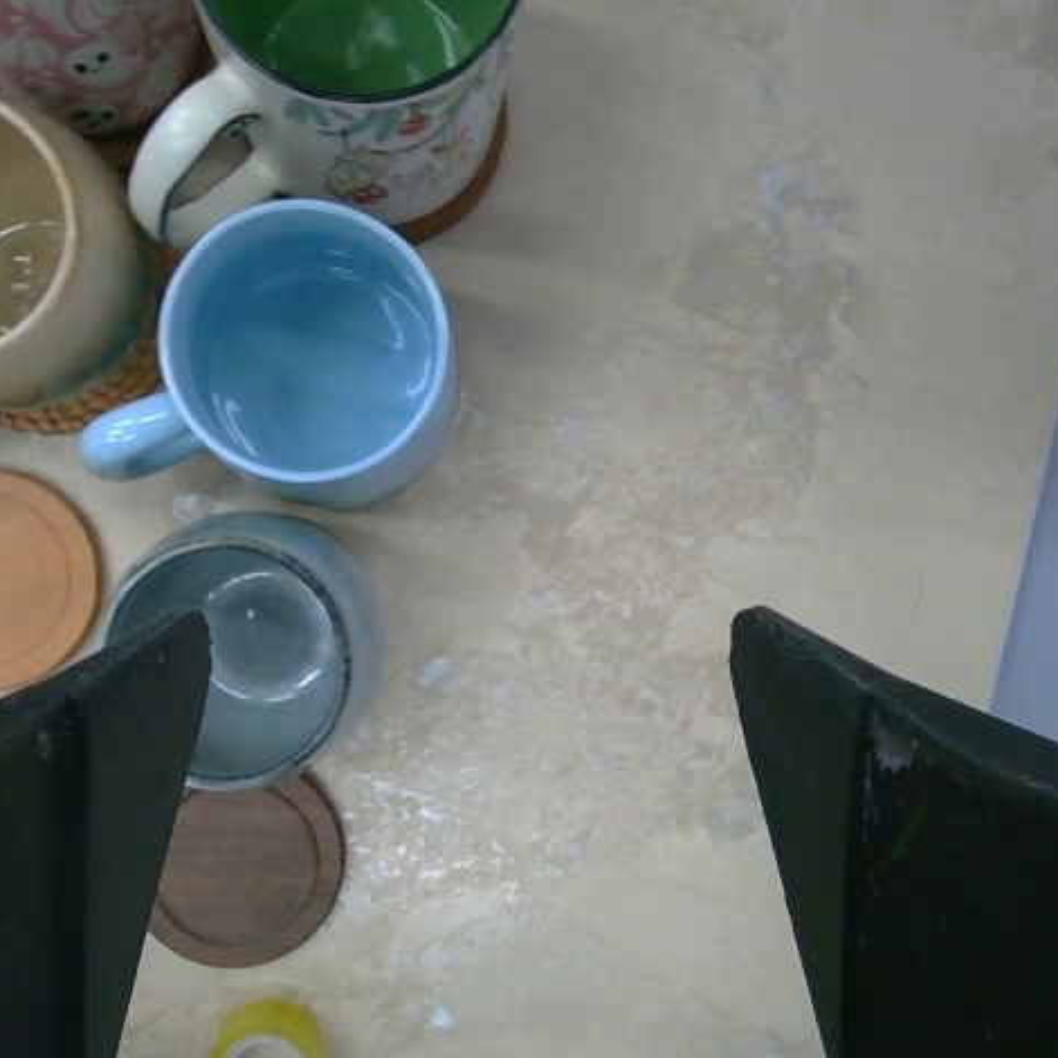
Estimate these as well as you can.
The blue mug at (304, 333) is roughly 0.093 metres across.
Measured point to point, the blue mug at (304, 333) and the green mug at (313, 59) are 0.108 metres apart.
